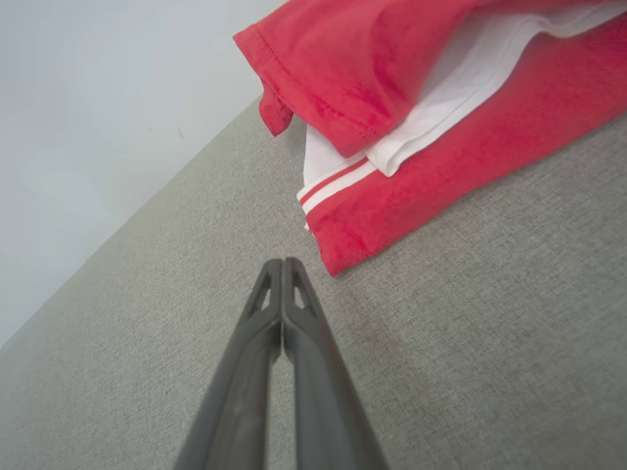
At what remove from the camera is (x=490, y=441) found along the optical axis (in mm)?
98

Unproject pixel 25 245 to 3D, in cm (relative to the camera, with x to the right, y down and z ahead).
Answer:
(-53.4, 1.7, 56.1)

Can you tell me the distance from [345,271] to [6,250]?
71.0 cm

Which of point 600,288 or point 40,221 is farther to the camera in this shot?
point 40,221

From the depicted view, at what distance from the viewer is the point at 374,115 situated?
146mm

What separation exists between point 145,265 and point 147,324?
7.0 cm

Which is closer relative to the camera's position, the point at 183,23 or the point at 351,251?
the point at 351,251

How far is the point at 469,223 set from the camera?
0.457 feet

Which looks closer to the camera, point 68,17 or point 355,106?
point 355,106

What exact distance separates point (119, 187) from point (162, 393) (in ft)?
1.58

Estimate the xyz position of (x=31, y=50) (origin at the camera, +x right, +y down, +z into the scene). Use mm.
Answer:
(-373, -247, 412)

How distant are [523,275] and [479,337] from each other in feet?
0.09

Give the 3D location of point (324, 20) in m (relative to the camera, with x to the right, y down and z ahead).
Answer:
(0.005, -0.110, 0.175)

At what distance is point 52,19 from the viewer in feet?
1.31

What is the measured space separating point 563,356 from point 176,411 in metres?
0.17

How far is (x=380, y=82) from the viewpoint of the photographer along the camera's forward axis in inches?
5.41

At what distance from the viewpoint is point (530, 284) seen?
0.12 metres

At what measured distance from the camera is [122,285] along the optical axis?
271mm

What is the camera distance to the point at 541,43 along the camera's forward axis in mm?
130

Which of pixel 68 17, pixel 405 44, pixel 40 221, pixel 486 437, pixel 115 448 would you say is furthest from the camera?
pixel 40 221

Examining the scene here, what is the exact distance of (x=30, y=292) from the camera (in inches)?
24.37

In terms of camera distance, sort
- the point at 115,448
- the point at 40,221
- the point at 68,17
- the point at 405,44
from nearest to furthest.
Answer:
the point at 405,44 < the point at 115,448 < the point at 68,17 < the point at 40,221

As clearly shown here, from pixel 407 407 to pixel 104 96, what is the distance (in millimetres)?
556
